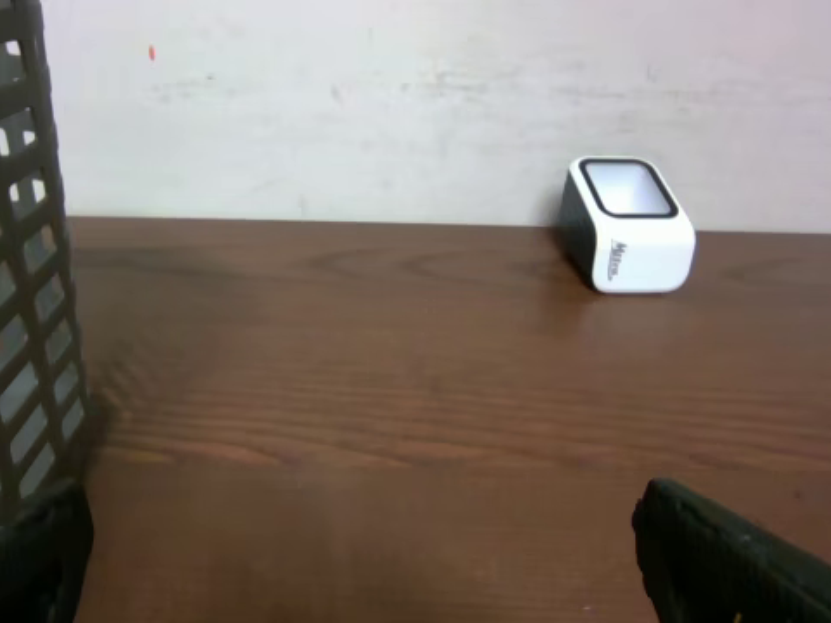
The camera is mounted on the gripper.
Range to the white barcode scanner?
471 mm
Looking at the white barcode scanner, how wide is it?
122 mm
